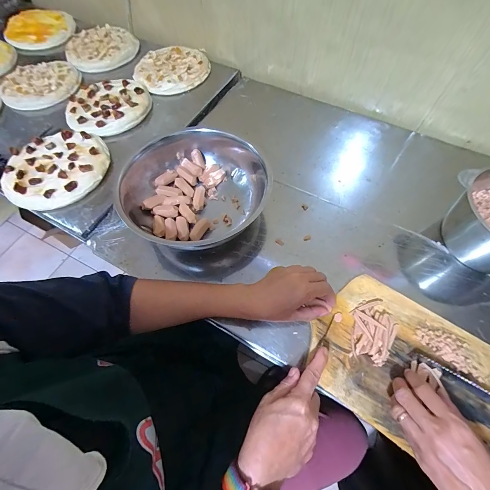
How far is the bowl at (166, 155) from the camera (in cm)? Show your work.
Endpoints: (115, 189), (269, 189)
Actual size ≈ 28.4 cm
Size in pixels = 269 − 115 = 154 px
Focal length ≈ 250 px
Distance = focal length × actual size ÷ size in pixels = 250 × 28.4 ÷ 154 = 46.1 cm
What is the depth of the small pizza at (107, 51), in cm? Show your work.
Endpoints: (66, 59), (138, 40)
Actual size ≈ 22.2 cm
Size in pixels = √((138 − 66)² + (59 − 40)²) = 74 px
Distance = focal length × actual size ÷ size in pixels = 250 × 22.2 ÷ 74 = 75.0 cm
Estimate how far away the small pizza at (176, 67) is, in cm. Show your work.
Endpoints: (134, 80), (210, 62)
Actual size ≈ 21.0 cm
Size in pixels = √((210 − 134)² + (80 − 62)²) = 78 px
Distance = focal length × actual size ÷ size in pixels = 250 × 21.0 ÷ 78 = 67.3 cm
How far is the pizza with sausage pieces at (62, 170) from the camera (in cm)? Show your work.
Endpoints: (1, 188), (110, 153)
Actual size ≈ 23.5 cm
Size in pixels = √((110 − 1)² + (188 − 153)²) = 114 px
Distance = focal length × actual size ÷ size in pixels = 250 × 23.5 ÷ 114 = 51.5 cm
